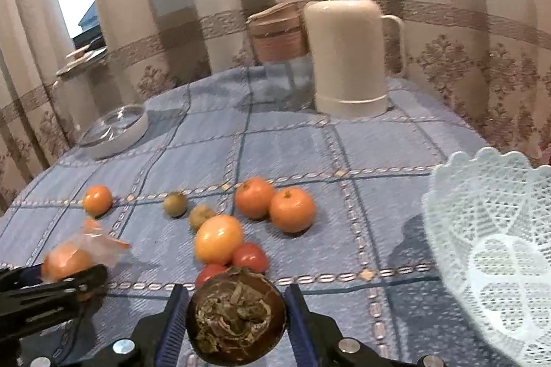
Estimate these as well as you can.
Q: With y measured downward from the top of the image, whose center has the lower y number, the dark brown round fruit at pixel (235,321) or the cream thermos at pixel (350,41)?
A: The cream thermos.
Q: Suppose a calibration error shifted a marker from the dark brown round fruit at pixel (235,321) to the cream thermos at pixel (350,41). In which direction is the shift, left or right?
A: Right.
Q: If I put my fingers on the left side of the cream thermos at pixel (350,41), from the camera's view, are they between the cream thermos at pixel (350,41) and the dark brown round fruit at pixel (235,321)?
A: Yes.
Q: If this photo were rotated 180 degrees, which would then sit nearer the top edge, the cream thermos at pixel (350,41) or the dark brown round fruit at pixel (235,321)?
A: The dark brown round fruit.
Q: If a point cloud filter discards everything nearer than a cutoff distance, which of the cream thermos at pixel (350,41) or the dark brown round fruit at pixel (235,321) could survive while the other is cut?
A: The cream thermos.
Q: In the OpenGL convention, where the camera looks down the negative z axis, which object has the more negative z value, the dark brown round fruit at pixel (235,321) or the cream thermos at pixel (350,41)?
A: The cream thermos.
